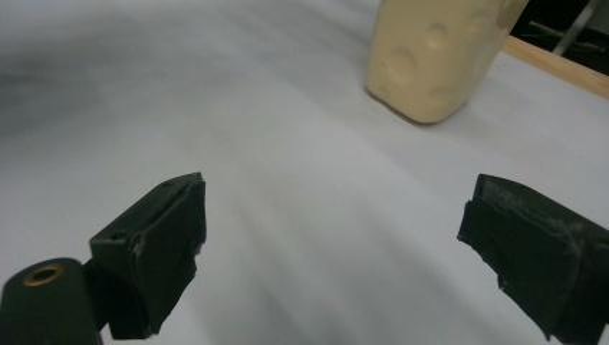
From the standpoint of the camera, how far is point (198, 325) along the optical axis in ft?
0.528

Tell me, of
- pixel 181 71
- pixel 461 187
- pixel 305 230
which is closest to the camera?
pixel 305 230

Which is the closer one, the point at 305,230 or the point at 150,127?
the point at 305,230

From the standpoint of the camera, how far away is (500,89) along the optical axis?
0.310 m

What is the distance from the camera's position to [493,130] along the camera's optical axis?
0.271m

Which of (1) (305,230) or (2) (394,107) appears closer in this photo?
(1) (305,230)

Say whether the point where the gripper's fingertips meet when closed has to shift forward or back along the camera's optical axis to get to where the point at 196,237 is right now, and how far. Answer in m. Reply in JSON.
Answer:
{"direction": "back", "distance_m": 0.029}

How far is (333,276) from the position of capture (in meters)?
0.182

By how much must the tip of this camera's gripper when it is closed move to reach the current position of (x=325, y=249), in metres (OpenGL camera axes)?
(0.004, -0.041, -0.080)

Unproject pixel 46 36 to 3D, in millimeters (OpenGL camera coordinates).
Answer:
(-266, 140, -321)

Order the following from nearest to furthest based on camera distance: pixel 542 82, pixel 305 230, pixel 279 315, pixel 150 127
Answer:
pixel 279 315, pixel 305 230, pixel 150 127, pixel 542 82

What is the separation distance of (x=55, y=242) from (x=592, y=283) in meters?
0.240

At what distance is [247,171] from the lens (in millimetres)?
226

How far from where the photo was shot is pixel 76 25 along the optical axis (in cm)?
33.9

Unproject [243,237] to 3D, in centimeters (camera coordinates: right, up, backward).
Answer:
(-3.7, -4.1, -19.3)

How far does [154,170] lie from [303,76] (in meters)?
0.162

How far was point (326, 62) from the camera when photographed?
322 millimetres

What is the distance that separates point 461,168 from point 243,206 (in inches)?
6.57

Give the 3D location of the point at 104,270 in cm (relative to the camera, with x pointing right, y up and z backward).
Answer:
(-3.9, -1.9, -6.0)

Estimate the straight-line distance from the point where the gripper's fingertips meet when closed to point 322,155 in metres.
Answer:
0.129

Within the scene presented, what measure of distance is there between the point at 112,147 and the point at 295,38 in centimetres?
22.0

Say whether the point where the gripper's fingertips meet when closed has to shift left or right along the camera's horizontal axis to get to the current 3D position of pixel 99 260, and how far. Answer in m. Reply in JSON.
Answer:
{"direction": "left", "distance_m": 0.048}

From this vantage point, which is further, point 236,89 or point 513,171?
point 236,89

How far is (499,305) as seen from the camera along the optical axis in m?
0.176

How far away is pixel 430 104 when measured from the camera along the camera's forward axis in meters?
0.244
